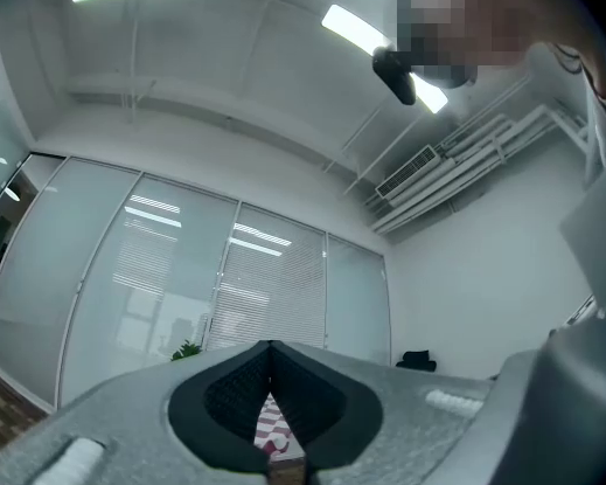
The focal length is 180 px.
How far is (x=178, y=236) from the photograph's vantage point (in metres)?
1.30

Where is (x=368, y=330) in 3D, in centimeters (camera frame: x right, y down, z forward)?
(79.7, 101.4, 191.2)

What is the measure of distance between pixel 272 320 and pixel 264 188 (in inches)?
57.92

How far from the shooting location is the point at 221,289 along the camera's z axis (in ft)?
4.32

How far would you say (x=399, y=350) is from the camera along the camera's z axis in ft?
6.68

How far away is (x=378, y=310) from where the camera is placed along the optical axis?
6.991ft

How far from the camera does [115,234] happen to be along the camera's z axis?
0.99m

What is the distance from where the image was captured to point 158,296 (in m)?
1.03

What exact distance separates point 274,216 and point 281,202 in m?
0.24

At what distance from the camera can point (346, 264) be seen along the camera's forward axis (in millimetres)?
2159

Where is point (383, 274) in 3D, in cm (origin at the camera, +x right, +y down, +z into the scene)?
(117.7, 44.1, 247.5)

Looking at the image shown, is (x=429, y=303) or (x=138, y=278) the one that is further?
(x=429, y=303)

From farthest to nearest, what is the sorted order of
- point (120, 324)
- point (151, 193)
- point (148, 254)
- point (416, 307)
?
point (416, 307)
point (151, 193)
point (148, 254)
point (120, 324)

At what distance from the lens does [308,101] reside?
187.0cm

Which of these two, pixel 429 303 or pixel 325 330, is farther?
pixel 429 303

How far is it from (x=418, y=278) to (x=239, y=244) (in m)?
2.41

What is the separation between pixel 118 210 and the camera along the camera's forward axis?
1071 millimetres

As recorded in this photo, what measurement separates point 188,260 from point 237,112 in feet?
6.11

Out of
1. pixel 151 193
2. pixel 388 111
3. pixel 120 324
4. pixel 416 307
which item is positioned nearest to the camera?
pixel 120 324

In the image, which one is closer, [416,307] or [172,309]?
[172,309]

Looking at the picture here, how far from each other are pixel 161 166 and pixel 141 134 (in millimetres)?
705

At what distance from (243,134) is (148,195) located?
63.70 inches

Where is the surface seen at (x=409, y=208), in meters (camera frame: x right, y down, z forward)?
(1.495, -0.485, 2.347)
